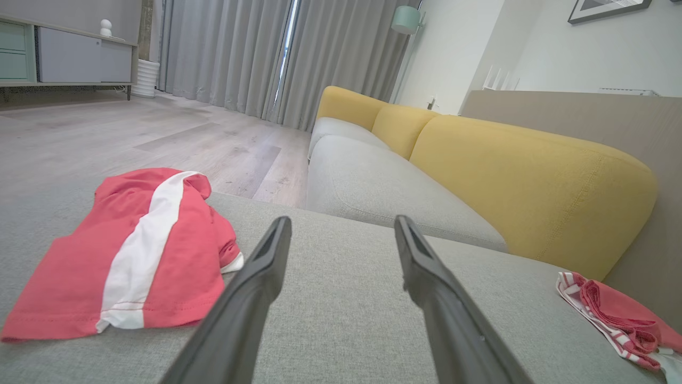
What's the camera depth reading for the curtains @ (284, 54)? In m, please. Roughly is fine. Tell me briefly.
That's 3.3m.
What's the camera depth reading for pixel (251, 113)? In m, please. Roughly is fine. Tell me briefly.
That's 3.5m.
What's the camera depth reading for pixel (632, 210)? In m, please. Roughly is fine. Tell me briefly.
That's 0.7m.
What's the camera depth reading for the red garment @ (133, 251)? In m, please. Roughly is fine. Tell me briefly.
That's 0.2m.
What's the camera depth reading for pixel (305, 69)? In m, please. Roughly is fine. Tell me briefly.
That's 3.3m.
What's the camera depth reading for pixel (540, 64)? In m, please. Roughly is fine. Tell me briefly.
That's 1.5m.
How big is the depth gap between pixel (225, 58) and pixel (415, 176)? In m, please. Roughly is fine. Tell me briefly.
by 2.2m
